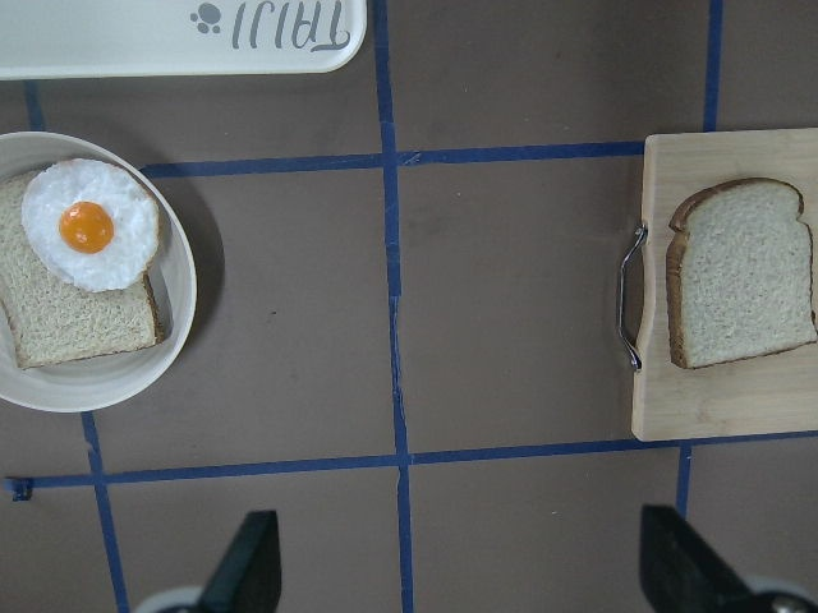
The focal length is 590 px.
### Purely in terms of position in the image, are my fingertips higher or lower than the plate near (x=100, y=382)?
lower

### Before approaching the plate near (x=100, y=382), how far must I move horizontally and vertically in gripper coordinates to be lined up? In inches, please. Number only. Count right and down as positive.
-9.6, +1.2

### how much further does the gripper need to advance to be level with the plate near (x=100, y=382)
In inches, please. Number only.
11.0

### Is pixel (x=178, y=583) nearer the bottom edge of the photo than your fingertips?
yes

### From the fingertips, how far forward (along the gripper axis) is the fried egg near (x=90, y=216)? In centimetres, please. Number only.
25.0

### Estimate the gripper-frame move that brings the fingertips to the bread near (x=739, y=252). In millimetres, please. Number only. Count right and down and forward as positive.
+228, -67, +286

